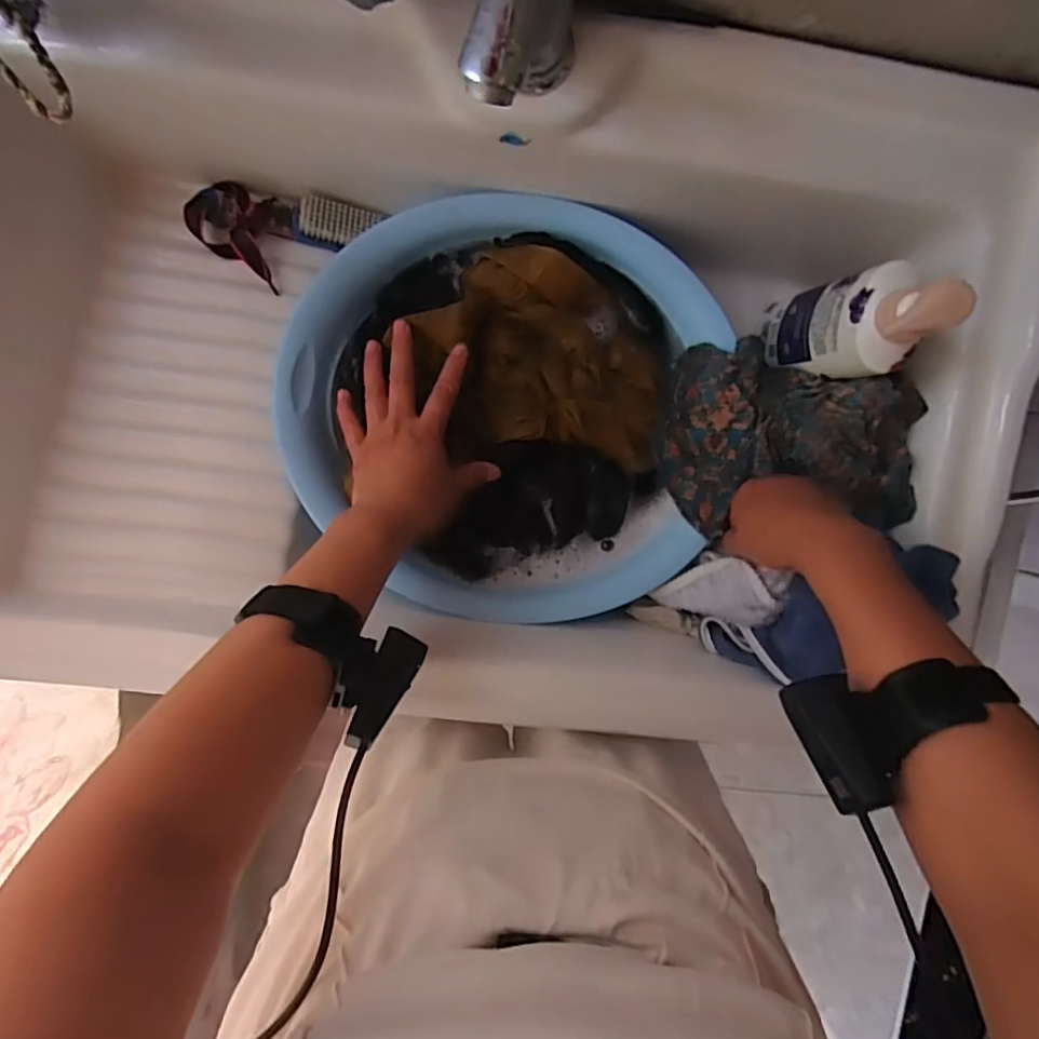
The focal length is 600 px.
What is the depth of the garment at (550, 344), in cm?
51.6
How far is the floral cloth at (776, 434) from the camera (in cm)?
50.5
